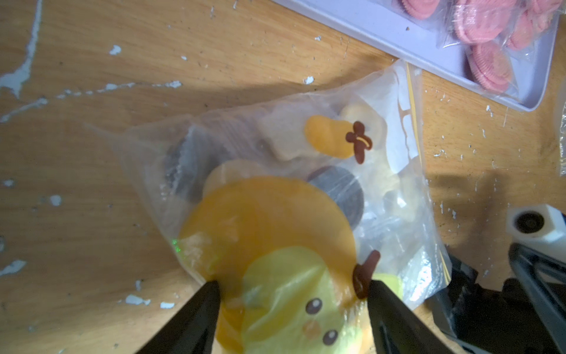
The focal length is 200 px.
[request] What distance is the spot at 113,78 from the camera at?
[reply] 0.091 metres
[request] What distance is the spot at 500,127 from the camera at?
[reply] 0.229 metres
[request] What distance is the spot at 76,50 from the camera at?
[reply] 0.085 metres
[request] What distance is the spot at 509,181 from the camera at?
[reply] 0.254 metres
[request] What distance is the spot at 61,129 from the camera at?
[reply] 0.087 metres
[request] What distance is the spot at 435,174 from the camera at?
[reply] 0.193 metres
